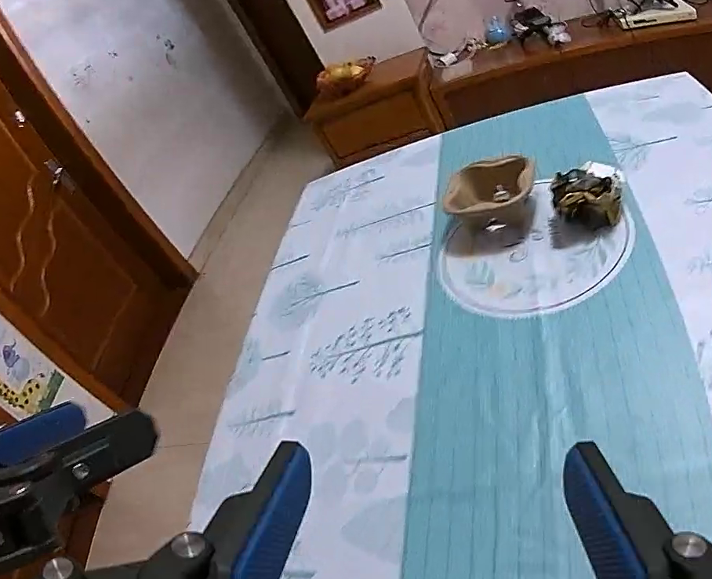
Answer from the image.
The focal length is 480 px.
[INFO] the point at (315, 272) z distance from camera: 60.3 cm.
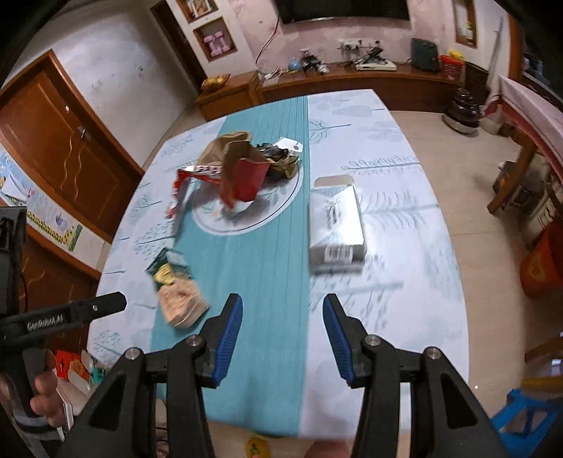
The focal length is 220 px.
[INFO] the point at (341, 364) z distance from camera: 7.9 cm.
